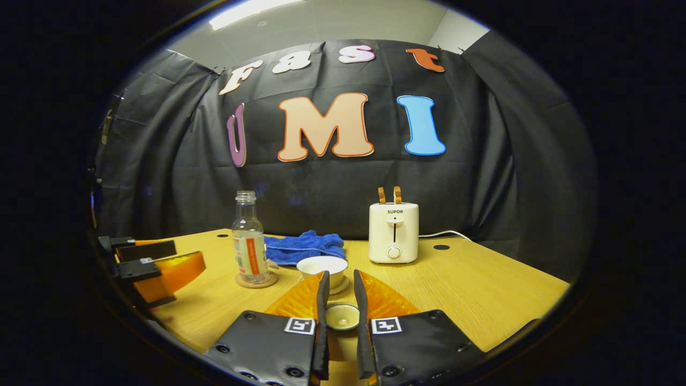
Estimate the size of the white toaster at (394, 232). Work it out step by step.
Real size ≈ 12.3 cm
Opposite edges: (368, 232), (418, 232)
Apparent size = 418 - 368 = 50 px
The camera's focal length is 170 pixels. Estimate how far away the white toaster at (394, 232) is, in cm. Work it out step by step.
Distance from the camera = focal length * real size / apparent size = 170 * 12.3 / 50 = 41.8 cm
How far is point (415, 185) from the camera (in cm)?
58.9
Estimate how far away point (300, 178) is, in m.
0.65
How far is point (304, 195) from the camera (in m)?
0.66
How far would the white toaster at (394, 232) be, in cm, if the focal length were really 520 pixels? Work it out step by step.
Distance from the camera = focal length * real size / apparent size = 520 * 12.3 / 50 = 127.9 cm
